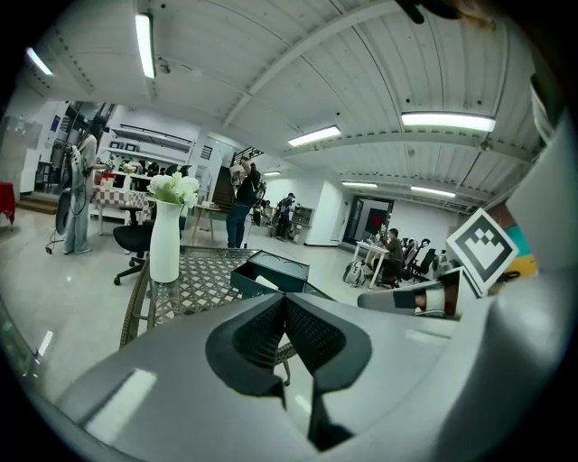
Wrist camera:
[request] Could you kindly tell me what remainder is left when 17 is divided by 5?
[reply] The remainder is 2 when 17 is divided by 5.
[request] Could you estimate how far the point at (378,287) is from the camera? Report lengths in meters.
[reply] 2.29
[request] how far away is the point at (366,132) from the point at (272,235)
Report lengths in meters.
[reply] 4.04
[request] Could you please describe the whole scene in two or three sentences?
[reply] The view is a large, bright room with a pale ceiling, long ceiling lights and a shiny light floor. A dark gripper is in the foreground, near a table with a patterned top, a dark box and white flowers. Several people are standing or sitting further back, among desks, chairs and shelves.
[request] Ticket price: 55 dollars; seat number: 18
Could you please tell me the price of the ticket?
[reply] The ticket price is 55 dollars.
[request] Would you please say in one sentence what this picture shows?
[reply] It shows a wide, fisheye view from a gripper in a busy indoor workspace, with a patterned table nearby and people in the background.
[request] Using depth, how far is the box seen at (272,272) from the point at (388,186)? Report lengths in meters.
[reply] 5.07
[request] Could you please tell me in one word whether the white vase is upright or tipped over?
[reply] Upright
